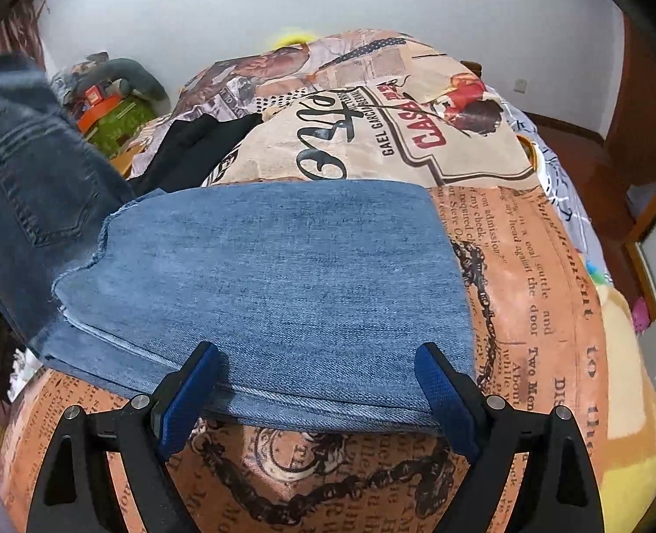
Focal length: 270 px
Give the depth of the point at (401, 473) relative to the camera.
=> The range from the camera to the point at (401, 473) is 0.089m.
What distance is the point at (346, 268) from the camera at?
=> The distance between the lens and the point at (346, 268) is 0.141m.
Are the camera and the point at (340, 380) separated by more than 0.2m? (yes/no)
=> no
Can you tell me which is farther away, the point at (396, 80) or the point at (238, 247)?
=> Comparing the point at (396, 80) with the point at (238, 247), the object at greater depth is the point at (396, 80).
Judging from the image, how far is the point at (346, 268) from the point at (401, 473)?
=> Taking depth into account, the point at (346, 268) and the point at (401, 473) are 0.105m apart.
